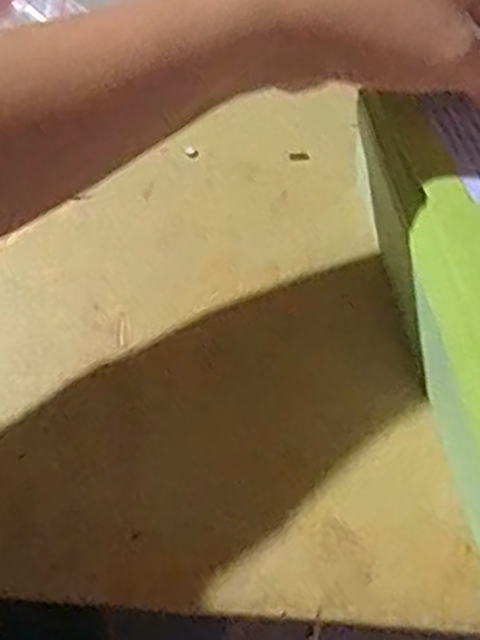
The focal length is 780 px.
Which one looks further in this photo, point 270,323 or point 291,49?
point 270,323

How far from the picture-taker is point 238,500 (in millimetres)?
379

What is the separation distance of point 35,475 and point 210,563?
0.09m

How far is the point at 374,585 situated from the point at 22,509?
162 mm

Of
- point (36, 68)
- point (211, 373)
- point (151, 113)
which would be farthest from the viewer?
point (211, 373)

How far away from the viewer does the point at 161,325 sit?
409 mm

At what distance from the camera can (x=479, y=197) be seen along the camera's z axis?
326 mm

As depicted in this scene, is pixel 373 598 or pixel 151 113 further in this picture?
pixel 373 598

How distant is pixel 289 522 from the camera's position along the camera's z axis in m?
0.37

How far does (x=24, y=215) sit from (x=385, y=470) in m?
0.20

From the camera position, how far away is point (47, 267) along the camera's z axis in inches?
16.46

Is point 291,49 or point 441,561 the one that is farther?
point 441,561

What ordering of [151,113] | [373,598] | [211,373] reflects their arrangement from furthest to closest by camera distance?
[211,373]
[373,598]
[151,113]

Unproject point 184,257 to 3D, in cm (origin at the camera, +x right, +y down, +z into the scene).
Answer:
(-3.0, -3.4, 42.1)

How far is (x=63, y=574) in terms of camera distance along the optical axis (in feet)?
1.21

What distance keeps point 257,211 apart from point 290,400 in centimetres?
10.6

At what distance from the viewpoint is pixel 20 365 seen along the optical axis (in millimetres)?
401

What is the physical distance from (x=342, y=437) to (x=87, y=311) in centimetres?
14.3

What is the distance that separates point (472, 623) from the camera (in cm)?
35.8

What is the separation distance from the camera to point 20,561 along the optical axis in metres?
0.37

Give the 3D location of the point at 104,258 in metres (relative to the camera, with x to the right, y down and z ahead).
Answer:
(-0.073, -0.033, 0.420)

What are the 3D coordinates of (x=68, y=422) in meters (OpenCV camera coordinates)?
(-0.084, 0.049, 0.392)

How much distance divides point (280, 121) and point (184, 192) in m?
0.07
